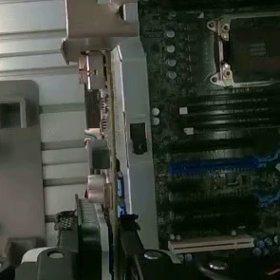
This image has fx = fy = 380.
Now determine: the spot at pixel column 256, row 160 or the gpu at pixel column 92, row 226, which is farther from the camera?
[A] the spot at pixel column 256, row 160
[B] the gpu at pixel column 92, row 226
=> [A] the spot at pixel column 256, row 160
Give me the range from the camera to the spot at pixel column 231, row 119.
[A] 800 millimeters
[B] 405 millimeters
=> [B] 405 millimeters
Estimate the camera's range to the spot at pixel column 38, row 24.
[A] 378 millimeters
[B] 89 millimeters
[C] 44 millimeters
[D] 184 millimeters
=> [A] 378 millimeters
